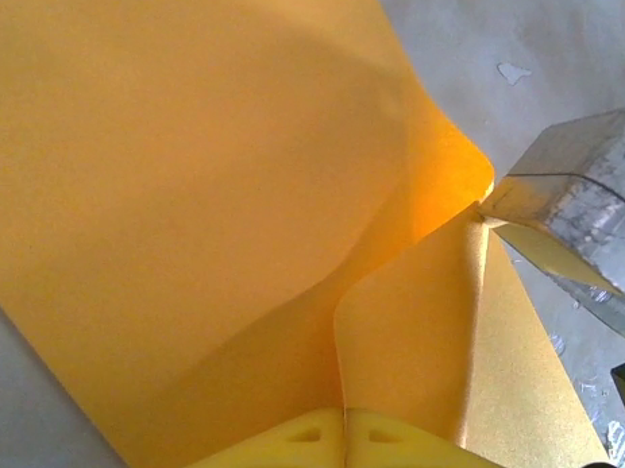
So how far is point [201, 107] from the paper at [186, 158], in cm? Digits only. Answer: 1.0
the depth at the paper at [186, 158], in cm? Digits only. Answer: 9.1
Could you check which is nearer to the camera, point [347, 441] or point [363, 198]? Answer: point [347, 441]
